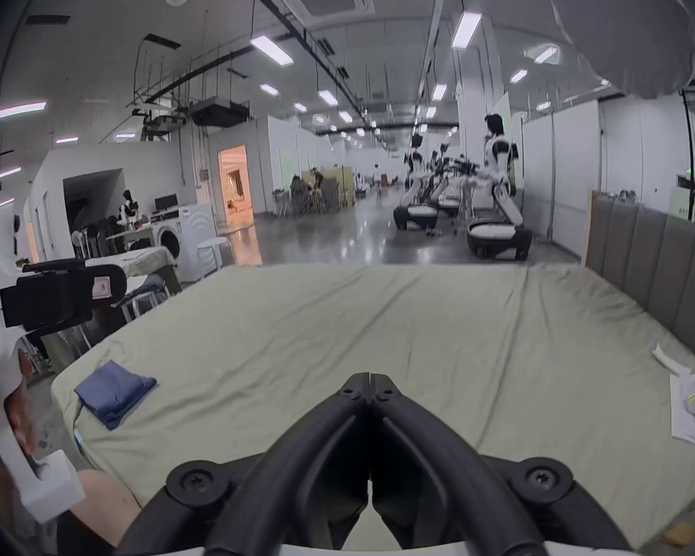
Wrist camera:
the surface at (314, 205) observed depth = 7.2 m
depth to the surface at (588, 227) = 0.8 m
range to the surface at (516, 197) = 3.8 m
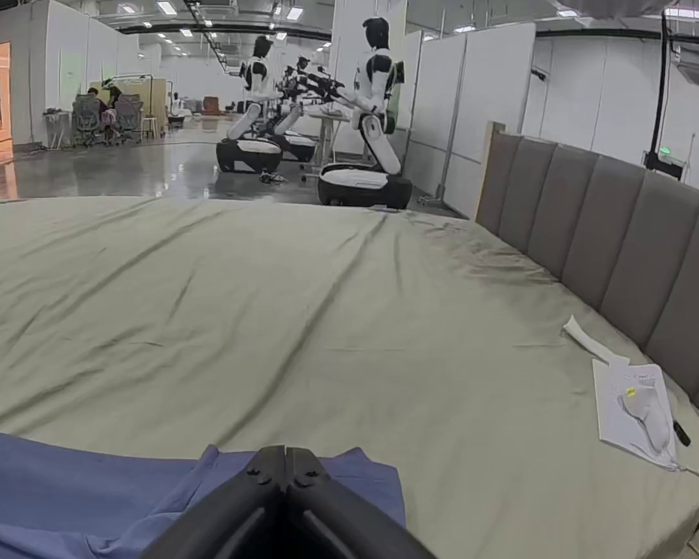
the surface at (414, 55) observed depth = 4.0 m
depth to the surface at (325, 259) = 0.8 m
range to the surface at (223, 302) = 0.5 m
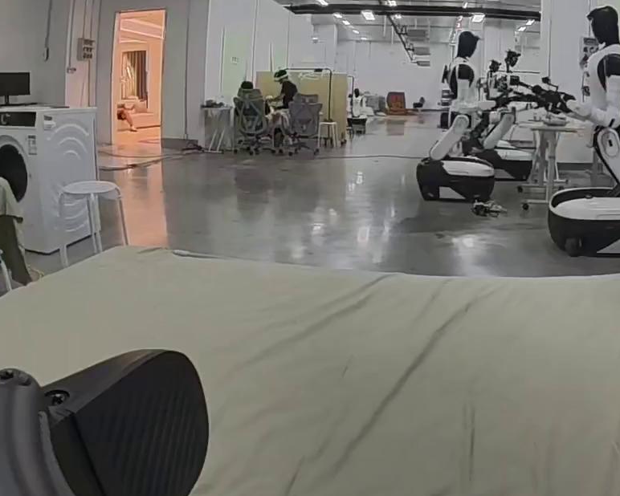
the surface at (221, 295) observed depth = 1.1 m
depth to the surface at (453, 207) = 4.0 m
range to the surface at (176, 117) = 7.6 m
